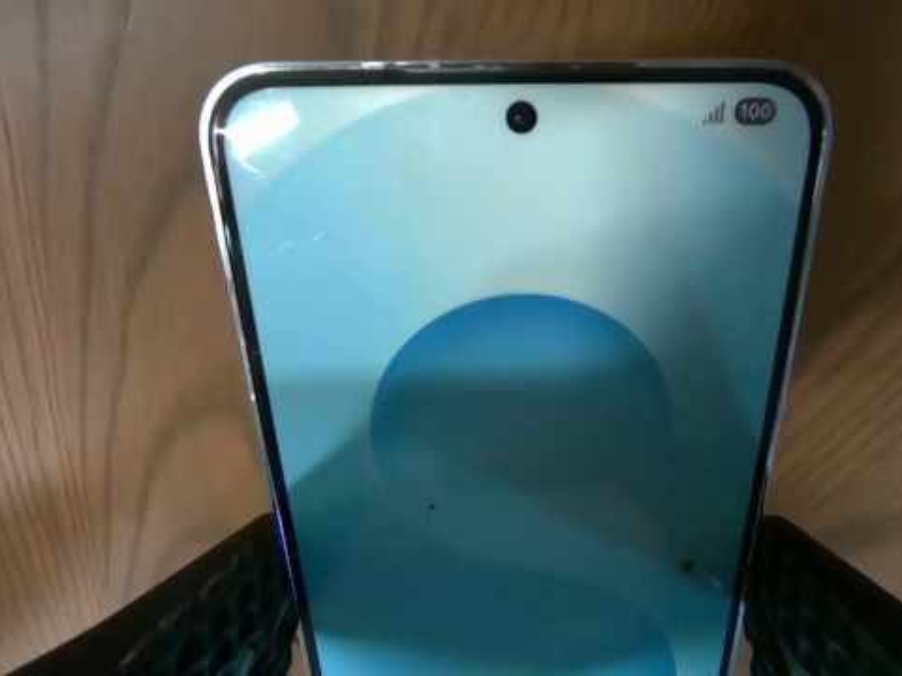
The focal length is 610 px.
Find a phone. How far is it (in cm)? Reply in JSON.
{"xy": [515, 231], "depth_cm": 7.3}
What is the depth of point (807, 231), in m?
0.076
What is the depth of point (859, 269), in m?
0.222
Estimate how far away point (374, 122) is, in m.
0.068
